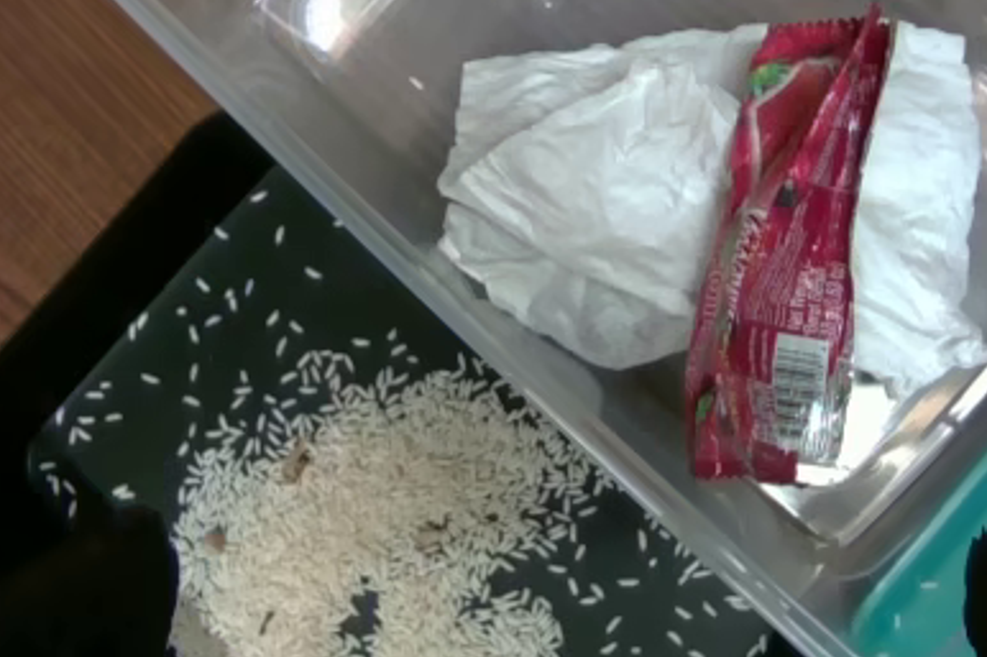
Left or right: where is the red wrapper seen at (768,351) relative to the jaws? right
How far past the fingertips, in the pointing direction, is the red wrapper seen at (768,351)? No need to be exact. 5 in
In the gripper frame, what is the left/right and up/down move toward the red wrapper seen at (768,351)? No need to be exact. right by 2 in, down by 2 in
